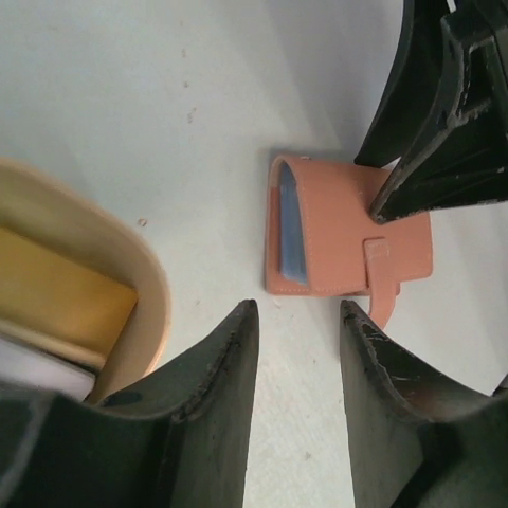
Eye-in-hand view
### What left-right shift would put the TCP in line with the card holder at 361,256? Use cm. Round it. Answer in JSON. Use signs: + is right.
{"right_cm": 3}

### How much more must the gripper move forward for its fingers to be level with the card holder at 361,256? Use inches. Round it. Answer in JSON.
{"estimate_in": 3}

